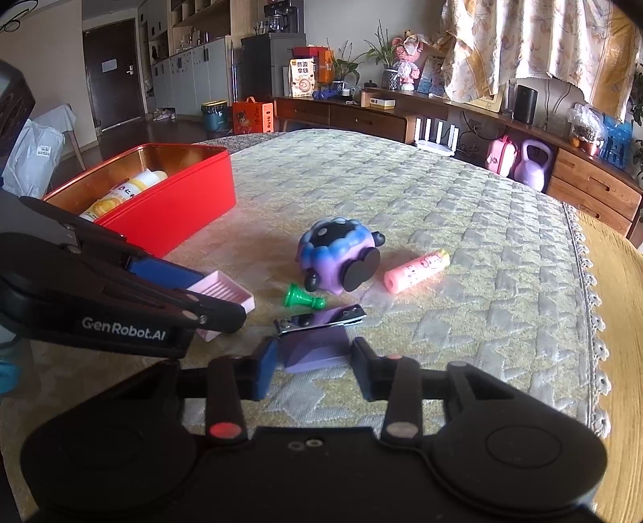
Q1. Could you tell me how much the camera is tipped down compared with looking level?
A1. 38°

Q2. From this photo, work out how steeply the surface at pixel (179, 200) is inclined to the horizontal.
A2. 90°

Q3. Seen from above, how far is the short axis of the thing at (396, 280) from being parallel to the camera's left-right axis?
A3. 63°

